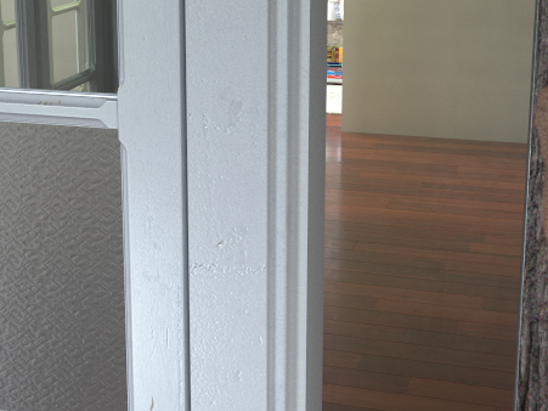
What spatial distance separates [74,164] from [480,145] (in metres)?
6.42

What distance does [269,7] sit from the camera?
3.75 feet

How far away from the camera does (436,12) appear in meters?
7.41

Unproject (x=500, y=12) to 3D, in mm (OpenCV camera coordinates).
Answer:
(1531, -1308, 7310)

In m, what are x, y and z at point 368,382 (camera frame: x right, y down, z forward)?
(0.35, 0.65, 4.11)

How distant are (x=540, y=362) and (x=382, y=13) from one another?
6.78 metres

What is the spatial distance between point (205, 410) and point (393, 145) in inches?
246

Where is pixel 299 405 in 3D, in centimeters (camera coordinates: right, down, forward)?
(3, 24, 131)

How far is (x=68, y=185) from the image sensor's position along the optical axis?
1292 mm

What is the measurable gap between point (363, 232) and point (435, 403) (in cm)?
184

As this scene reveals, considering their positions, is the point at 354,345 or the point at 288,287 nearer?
the point at 288,287

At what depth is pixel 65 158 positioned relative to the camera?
1.28 meters

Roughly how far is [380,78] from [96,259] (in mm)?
6478

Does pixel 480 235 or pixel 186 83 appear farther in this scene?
pixel 480 235

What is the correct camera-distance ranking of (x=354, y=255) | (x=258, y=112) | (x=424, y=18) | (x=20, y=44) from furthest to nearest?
(x=424, y=18)
(x=354, y=255)
(x=20, y=44)
(x=258, y=112)

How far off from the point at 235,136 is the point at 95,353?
1.16ft

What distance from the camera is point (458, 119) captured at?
299 inches

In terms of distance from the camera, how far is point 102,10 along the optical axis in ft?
3.99

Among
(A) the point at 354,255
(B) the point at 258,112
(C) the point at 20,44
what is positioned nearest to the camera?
(B) the point at 258,112

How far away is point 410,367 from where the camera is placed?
4.23 meters

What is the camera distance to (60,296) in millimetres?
1341

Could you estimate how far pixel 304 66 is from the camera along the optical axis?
1.18m

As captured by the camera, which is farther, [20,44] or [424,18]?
[424,18]
